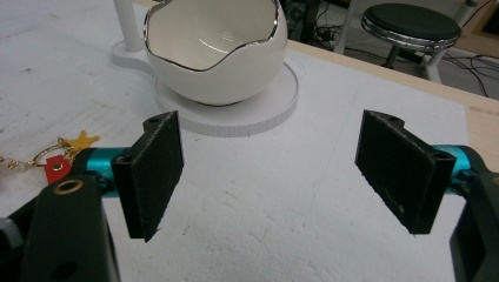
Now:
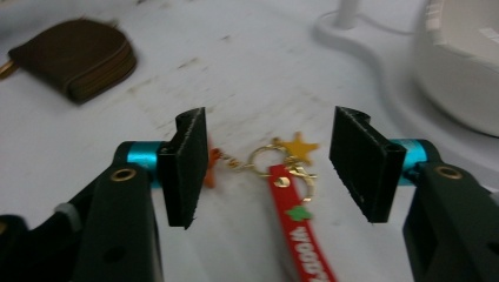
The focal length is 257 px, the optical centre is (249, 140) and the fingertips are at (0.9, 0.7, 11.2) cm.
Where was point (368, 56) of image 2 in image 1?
[150, 70]
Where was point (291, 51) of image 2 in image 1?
[89, 73]
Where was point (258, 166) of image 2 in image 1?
[41, 162]
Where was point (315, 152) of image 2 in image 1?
[96, 142]
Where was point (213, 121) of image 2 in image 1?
[2, 139]
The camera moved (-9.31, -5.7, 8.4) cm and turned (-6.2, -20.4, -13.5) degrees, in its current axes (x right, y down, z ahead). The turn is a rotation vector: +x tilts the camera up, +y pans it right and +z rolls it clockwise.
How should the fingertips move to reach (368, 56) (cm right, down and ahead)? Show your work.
Same point in image 1: (150, 70)
Lens distortion: small
With the camera's turn undone = (150, 70) rotated by (6.2, 20.4, 13.5) degrees = (265, 34)
Parallax in x = 265 - 368 = -103 px
Pixels from centre = 265 - 249 = 16 px
Depth = (focal length * move right - pixels from centre * move ahead) / parallax = (257 * (-9.31) - 16 * 8.4) / (-103) = (-2392.67 - 134.4) / (-103) = -2527.07 / (-103) = 24.5 cm
Right of the camera: about 11.5 cm
Down from the camera: about -8.1 cm
Offset = (right, down, depth) - fingertips = (11.5, -8.1, 24.5) - (0.9, 0.7, 11.2) = (10.6, -8.8, 13.3) cm
Between the fingers? no
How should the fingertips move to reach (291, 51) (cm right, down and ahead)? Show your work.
Same point in image 1: (89, 73)
Lens distortion: small
With the camera's turn undone = (89, 73) rotated by (6.2, 20.4, 13.5) degrees = (213, 30)
Parallax in x = 213 - 291 = -78 px
Pixels from centre = 213 - 249 = -36 px
Depth = (focal length * move right - pixels from centre * move ahead) / parallax = (257 * (-9.31) - (-36) * 8.4) / (-78) = (-2392.67 - (-302.4)) / (-78) = -2090.27 / (-78) = 26.8 cm
Right of the camera = (x - centre x) * depth / focal length = (291 - 249) * 26.8 / 257 = 4.4 cm
Down from the camera = (y - centre y) * depth / focal length = (51 - 140) * 26.8 / 257 = -9.3 cm
Offset = (right, down, depth) - fingertips = (4.4, -9.3, 26.8) - (0.9, 0.7, 11.2) = (3.5, -10.0, 15.6) cm
Between the fingers? no
